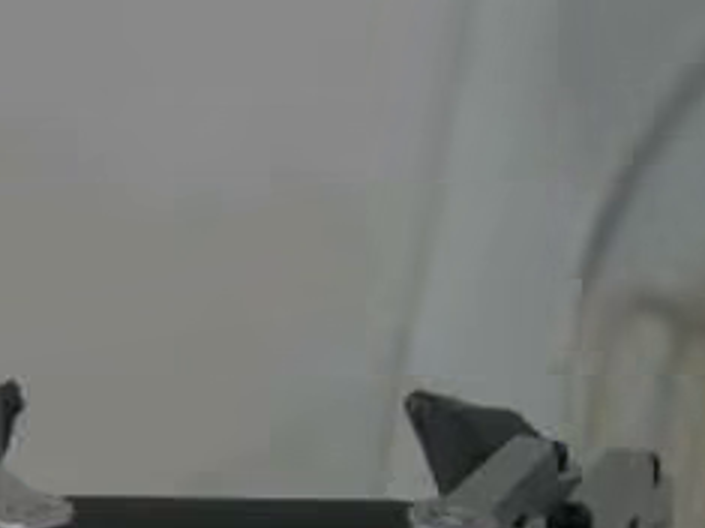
> depth check: point <388, 88> beyond point <523, 106>? Return a boolean.
True
> Please estimate how far point <364, 472> lies from point <388, 88>. Round it.
Roughly 27 cm
> Point <364, 472> is how far from the camera? Round it.
Roughly 74 cm
